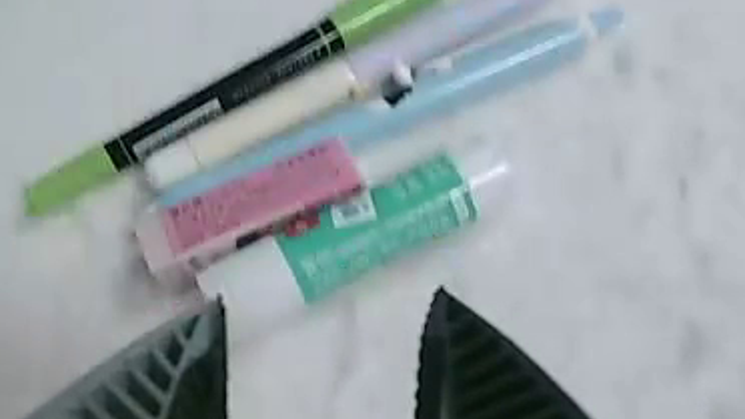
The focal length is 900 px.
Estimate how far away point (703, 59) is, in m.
0.256
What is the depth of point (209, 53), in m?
0.280
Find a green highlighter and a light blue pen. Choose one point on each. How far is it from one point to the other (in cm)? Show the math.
Green highlighter: pixel (389, 1), depth ≈ 26.8 cm
Light blue pen: pixel (509, 61), depth ≈ 25.5 cm
Offset across the image ≈ 3.7 cm
Depth offset = 26.8 - 25.5 = 1.3 cm
Distance = √(offset across the image² + depth offset²) = √(3.7² + 1.3²) = 3.9 cm
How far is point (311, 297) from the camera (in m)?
0.222
